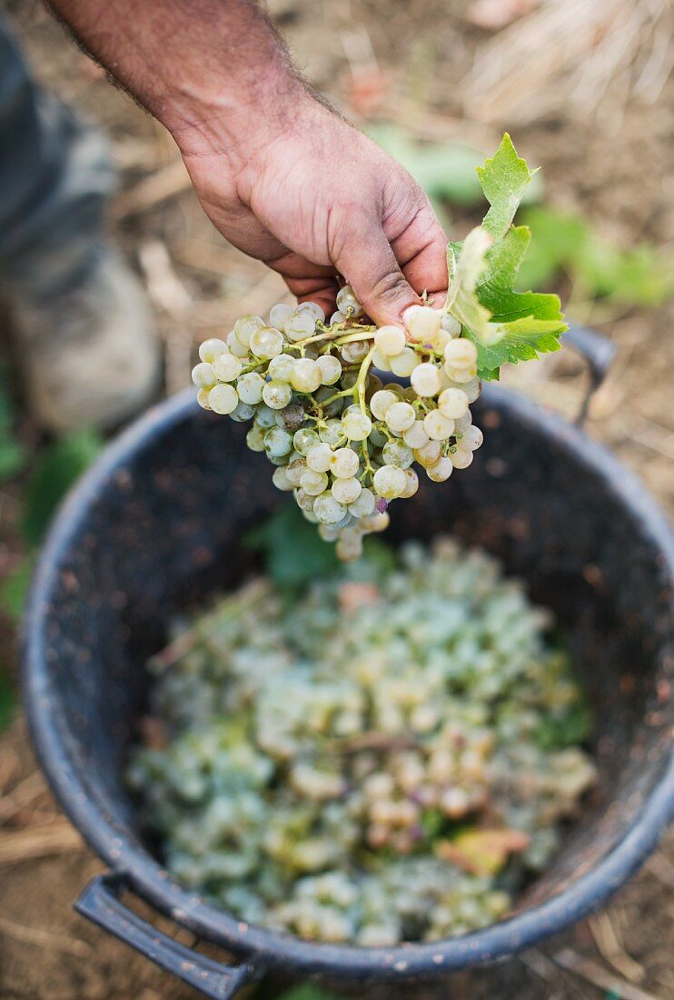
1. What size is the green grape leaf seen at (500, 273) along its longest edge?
4.2 in
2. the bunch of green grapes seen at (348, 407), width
5.4 in
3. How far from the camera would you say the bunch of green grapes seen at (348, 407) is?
21.4 in
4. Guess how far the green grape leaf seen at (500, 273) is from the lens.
20.5 in
